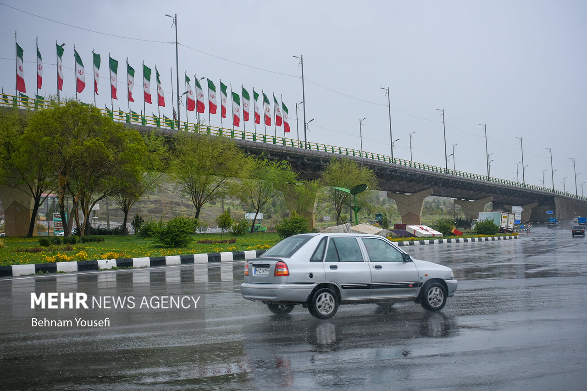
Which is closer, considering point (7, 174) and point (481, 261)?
point (481, 261)

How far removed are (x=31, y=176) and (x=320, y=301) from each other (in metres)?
31.5

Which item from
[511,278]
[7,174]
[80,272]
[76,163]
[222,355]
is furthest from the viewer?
[7,174]

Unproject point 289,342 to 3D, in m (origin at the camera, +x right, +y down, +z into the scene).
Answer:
(-0.06, 1.88, 6.24)

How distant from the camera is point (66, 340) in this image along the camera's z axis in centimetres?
641

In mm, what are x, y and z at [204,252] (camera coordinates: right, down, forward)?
(-4189, 2685, 23000)

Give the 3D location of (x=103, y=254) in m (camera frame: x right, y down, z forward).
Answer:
(-7.74, 2.39, 19.84)

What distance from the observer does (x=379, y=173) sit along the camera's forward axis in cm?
7019

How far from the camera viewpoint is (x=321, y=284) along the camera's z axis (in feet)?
25.1

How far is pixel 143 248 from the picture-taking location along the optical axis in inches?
957

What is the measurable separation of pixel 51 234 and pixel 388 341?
3019 inches

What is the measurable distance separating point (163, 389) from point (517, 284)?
9.87m

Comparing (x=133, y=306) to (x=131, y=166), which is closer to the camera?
(x=133, y=306)

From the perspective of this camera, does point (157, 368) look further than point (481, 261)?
No

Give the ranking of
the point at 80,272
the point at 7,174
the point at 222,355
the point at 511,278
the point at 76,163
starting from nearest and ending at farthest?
the point at 222,355, the point at 511,278, the point at 80,272, the point at 76,163, the point at 7,174

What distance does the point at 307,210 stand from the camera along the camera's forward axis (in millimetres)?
62875

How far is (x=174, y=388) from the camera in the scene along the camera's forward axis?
445cm

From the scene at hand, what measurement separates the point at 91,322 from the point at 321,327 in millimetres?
3596

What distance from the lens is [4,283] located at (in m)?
13.5

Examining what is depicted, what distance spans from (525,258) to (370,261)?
48.0 feet

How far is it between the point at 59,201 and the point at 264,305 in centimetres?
2364

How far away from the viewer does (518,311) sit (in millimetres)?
8312

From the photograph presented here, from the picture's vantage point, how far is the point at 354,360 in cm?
535
